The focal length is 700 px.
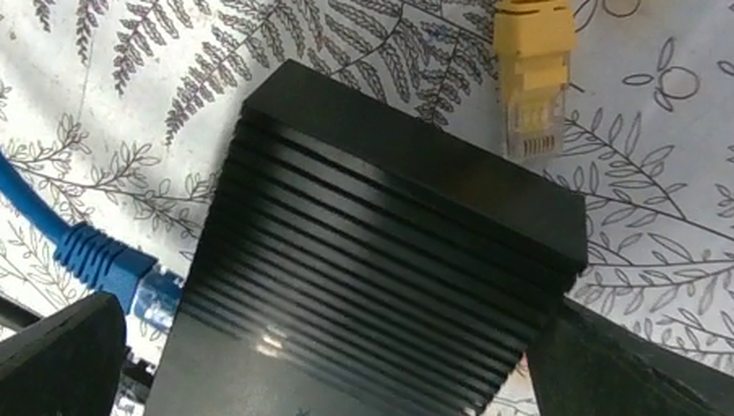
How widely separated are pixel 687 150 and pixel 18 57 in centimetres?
16.3

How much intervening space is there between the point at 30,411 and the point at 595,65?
0.12 metres

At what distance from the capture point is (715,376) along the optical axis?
0.318 feet

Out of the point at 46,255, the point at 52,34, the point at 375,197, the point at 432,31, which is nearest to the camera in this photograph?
the point at 375,197

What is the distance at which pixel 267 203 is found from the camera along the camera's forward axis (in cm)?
12.7

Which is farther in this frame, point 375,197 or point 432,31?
point 432,31

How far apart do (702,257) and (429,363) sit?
62mm

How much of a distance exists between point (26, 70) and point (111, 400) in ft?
0.32

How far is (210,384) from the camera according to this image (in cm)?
14.9

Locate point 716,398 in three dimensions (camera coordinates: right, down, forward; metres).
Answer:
(0.043, 0.023, 0.088)

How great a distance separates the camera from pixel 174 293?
6.32 inches

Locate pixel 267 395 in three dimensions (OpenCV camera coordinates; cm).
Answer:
(-2.1, 4.0, 14.7)

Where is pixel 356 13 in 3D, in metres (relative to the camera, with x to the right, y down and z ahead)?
(-0.003, -0.042, 0.153)

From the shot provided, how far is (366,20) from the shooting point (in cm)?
15.3

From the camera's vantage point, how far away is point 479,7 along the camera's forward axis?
14.5cm

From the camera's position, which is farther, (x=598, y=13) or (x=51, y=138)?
(x=51, y=138)

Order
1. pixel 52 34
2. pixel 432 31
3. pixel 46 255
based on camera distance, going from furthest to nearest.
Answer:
pixel 46 255 → pixel 52 34 → pixel 432 31

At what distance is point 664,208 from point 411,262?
5.8 centimetres

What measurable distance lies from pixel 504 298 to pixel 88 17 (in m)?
0.12

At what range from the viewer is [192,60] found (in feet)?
0.55

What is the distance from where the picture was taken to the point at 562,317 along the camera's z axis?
12.7cm

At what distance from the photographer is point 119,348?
14.3 centimetres

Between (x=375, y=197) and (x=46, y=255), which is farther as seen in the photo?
(x=46, y=255)
